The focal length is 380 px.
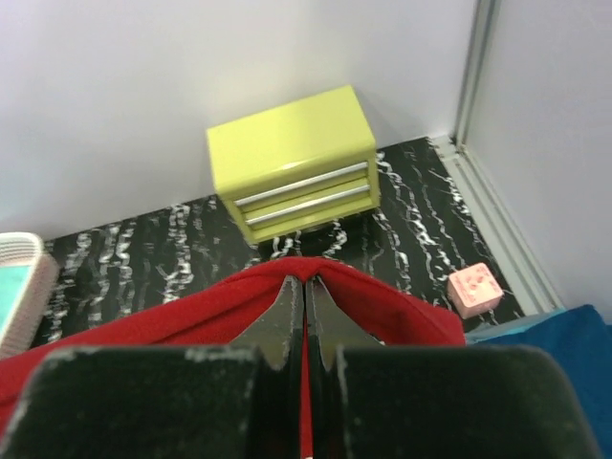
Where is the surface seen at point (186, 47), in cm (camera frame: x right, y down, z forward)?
(-19.2, -29.1, 58.1)

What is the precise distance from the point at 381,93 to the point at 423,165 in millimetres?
180

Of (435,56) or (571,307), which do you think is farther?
(435,56)

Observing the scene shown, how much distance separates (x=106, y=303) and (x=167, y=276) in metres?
0.14

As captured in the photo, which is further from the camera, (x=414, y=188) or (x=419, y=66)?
(x=414, y=188)

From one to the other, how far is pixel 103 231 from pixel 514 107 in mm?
886

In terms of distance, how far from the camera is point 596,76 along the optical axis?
17.51 inches

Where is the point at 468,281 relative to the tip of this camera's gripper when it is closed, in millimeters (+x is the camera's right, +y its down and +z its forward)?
(248, 55, 432)

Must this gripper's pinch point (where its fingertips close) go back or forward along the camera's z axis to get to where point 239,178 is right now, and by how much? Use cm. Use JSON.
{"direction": "forward", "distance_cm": 47.1}

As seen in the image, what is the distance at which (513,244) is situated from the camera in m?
0.69

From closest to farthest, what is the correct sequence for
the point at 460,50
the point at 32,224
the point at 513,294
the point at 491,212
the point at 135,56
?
the point at 135,56 → the point at 513,294 → the point at 460,50 → the point at 491,212 → the point at 32,224

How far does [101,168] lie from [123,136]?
10.1cm

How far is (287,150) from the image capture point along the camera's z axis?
0.63m

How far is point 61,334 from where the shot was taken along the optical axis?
0.74m

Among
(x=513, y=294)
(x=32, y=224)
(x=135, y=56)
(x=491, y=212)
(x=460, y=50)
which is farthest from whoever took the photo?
(x=32, y=224)

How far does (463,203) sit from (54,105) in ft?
2.46

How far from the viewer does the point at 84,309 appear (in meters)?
0.76

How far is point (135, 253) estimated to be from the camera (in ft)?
2.68

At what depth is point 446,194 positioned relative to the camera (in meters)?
0.75

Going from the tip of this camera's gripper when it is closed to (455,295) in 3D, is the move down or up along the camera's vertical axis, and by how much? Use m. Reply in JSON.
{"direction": "down", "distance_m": 0.079}

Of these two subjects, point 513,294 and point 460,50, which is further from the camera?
point 460,50

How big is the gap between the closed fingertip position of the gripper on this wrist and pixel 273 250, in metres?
0.61

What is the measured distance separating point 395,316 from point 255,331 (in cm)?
8.6

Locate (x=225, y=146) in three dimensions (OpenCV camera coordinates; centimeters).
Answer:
(-14.7, -15.1, 65.2)

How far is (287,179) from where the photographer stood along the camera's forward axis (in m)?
0.64

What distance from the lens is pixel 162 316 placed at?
160 millimetres

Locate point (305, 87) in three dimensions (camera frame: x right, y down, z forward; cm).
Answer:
(-0.8, -26.6, 68.1)
